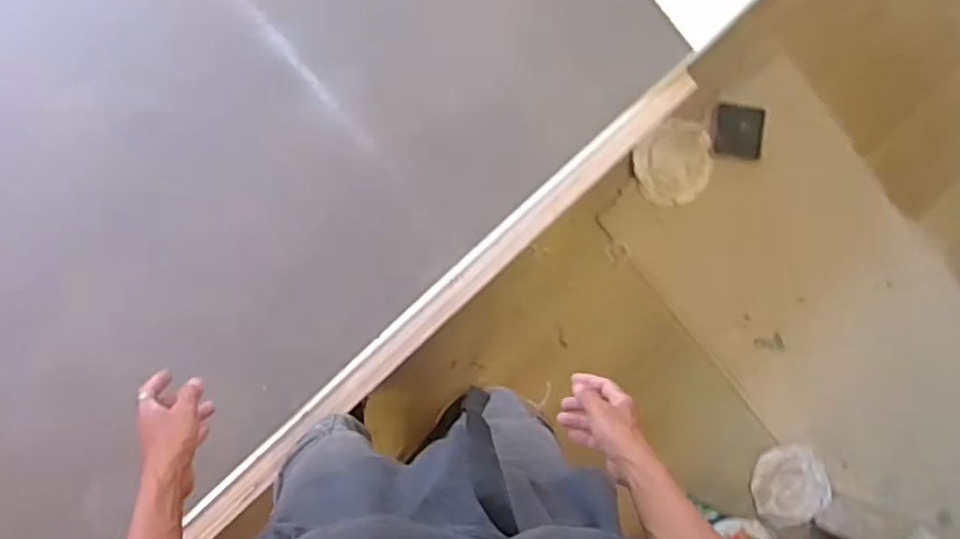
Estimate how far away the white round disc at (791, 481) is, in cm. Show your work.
Edge pixels: (791, 444), (791, 527)
Physical size ≈ 18.9 cm
Size in pixels = 527 - 444 = 83 px
Focal length ≈ 680 px
Depth = focal length × physical size / size in pixels = 680 × 18.9 / 83 = 154.8 cm
